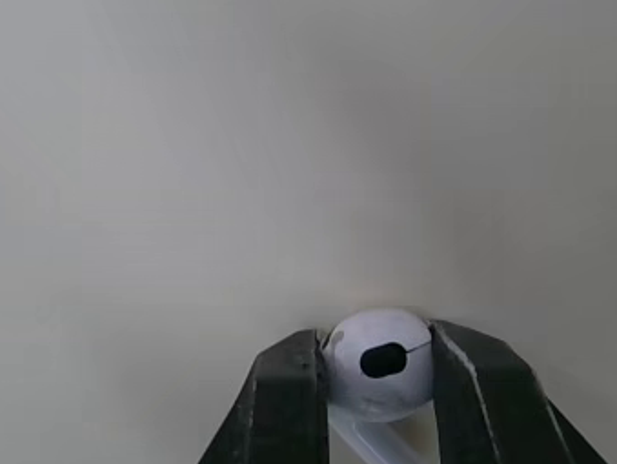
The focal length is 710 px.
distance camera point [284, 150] 10.1 cm
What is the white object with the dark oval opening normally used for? Listening to audio.
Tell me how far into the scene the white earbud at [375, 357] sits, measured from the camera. 9.1 cm
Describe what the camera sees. Two dark gripper fingers are closed around a white earbud with a black oval mark on it. The background is a plain, pale grey surface with soft shadows and nothing else clearly visible on it.
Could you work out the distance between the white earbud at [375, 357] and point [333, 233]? 2.0 cm
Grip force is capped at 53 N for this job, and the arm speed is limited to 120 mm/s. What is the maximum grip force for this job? The maximum grip force is 53 N.
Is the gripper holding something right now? Yes, something is held between its two fingers.
